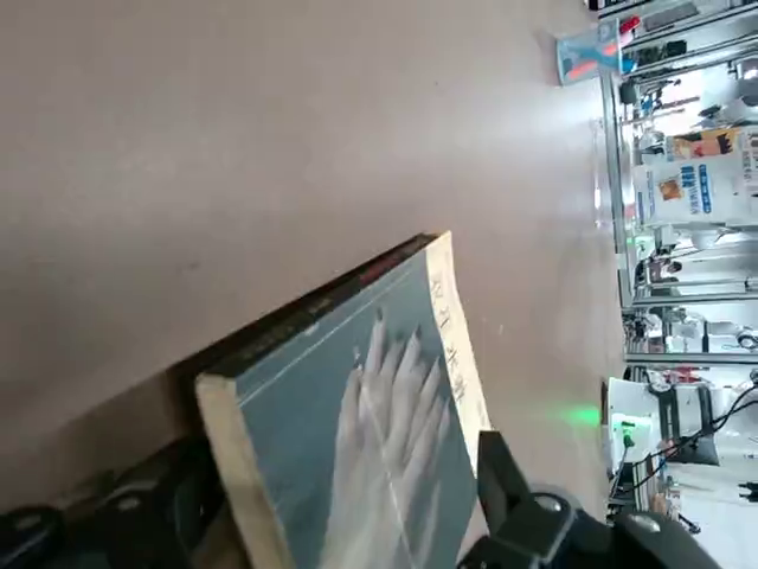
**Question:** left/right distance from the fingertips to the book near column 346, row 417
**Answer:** left: 4 millimetres

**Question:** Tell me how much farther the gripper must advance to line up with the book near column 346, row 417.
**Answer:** around 10 millimetres

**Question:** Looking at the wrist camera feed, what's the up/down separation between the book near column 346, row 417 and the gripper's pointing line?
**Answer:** up: 4 millimetres

